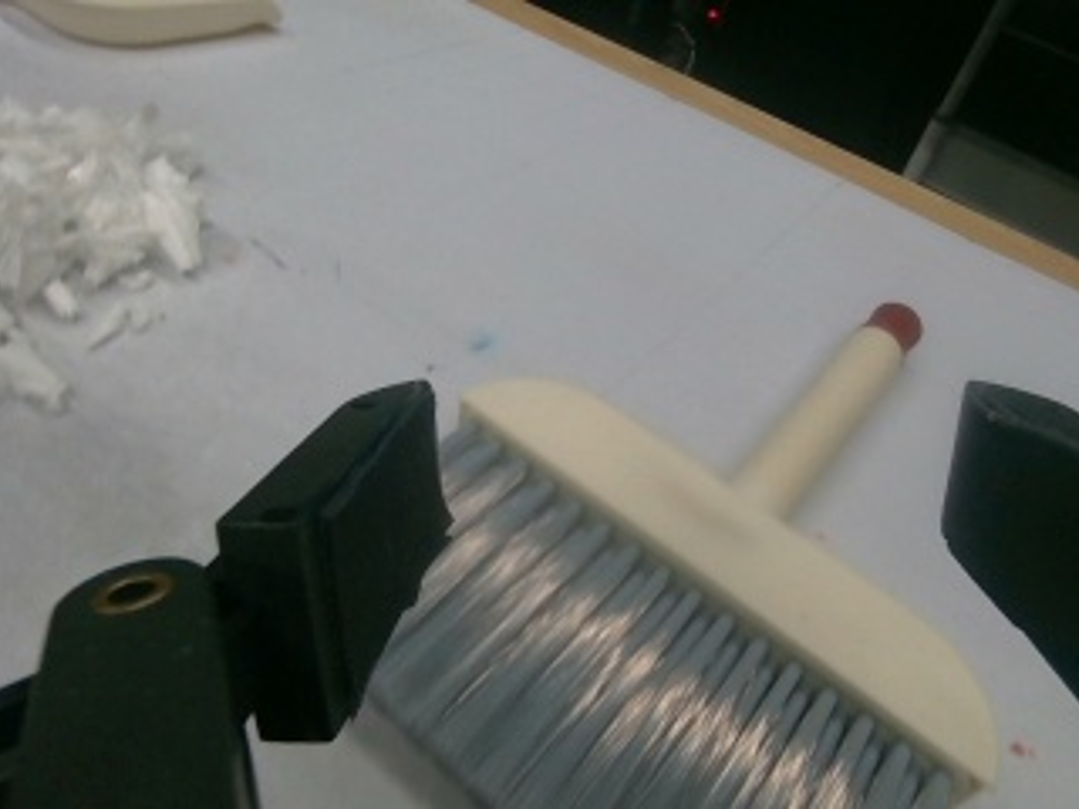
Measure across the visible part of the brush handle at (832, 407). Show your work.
Actual size ≈ 2.1 cm
Edge pixels: (811, 390), (856, 426)
Size in pixels = √((856 - 811)² + (426 - 390)²) = 58 px
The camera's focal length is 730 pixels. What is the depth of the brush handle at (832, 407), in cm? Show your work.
Distance = focal length × actual size / size in pixels = 730 × 2.1 / 58 = 26.4 cm
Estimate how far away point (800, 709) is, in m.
0.169
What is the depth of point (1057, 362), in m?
0.339
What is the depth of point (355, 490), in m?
0.074
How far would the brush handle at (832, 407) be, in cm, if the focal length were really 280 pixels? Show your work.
Distance = focal length × actual size / size in pixels = 280 × 2.1 / 58 = 10.1 cm
